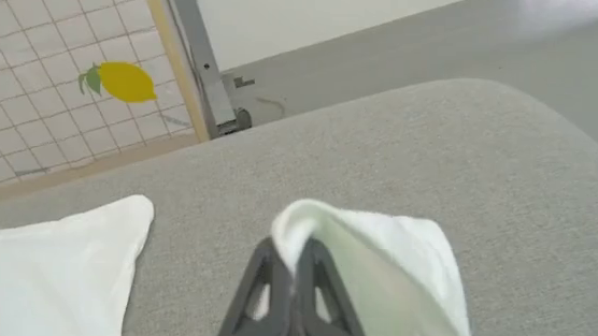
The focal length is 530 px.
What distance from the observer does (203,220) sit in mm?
371

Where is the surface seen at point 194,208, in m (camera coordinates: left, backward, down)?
(0.077, -0.383, 0.030)

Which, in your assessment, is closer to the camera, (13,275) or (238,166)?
(13,275)

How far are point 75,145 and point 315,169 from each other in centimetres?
68.2

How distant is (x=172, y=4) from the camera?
3.172ft

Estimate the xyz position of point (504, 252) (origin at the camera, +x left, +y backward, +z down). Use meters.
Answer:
(-0.125, -0.322, 0.052)

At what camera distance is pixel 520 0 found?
1266 millimetres

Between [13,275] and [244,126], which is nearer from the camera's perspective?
[13,275]

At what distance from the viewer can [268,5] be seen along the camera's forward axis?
1.05 meters

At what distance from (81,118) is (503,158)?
74.7cm

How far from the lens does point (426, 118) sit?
0.44 m

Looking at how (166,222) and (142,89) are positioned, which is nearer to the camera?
(166,222)

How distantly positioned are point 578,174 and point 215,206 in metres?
0.25

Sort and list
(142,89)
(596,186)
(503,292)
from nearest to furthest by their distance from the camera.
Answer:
(503,292) → (596,186) → (142,89)

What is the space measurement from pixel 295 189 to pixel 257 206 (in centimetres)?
3.1

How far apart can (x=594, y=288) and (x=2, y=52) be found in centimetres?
85.2

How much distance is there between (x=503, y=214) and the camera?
347 mm

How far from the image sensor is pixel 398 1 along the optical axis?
43.90 inches

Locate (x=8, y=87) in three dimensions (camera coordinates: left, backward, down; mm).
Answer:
(477, -848, -133)

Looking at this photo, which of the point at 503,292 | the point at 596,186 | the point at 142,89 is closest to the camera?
the point at 503,292

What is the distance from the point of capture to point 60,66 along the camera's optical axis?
849mm

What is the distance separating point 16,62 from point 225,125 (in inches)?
14.16

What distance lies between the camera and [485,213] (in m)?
0.35
